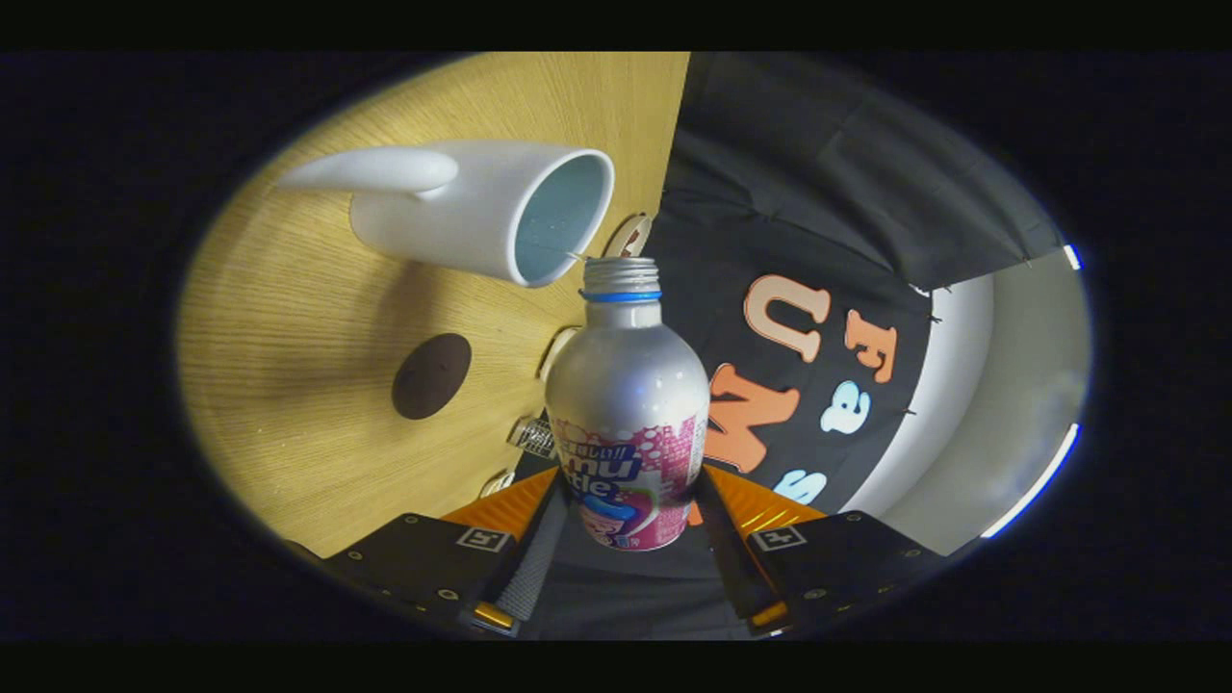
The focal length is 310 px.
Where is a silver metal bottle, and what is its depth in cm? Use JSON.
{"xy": [628, 404], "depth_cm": 10.4}
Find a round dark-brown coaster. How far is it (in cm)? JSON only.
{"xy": [431, 375], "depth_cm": 26.6}
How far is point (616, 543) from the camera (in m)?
0.13
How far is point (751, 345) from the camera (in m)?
0.81
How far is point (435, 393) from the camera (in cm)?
28.3
